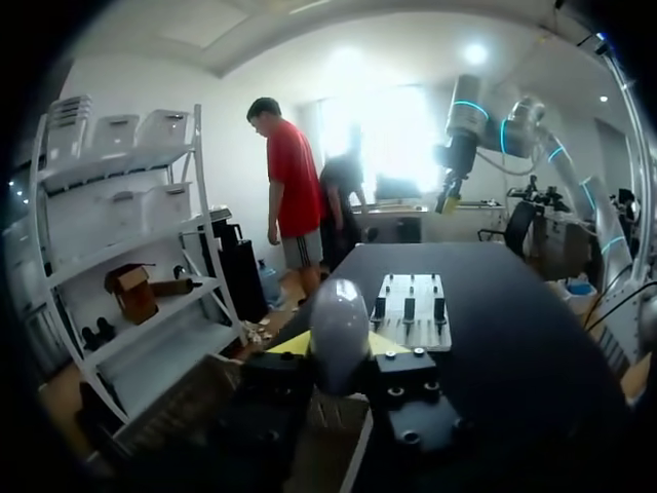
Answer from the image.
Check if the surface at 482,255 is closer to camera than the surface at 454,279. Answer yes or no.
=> no
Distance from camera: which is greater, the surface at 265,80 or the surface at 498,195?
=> the surface at 498,195
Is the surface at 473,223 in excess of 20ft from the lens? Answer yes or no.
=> no
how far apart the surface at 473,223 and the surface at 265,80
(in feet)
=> roughly 10.5ft
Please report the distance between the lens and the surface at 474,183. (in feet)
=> roughly 8.1ft
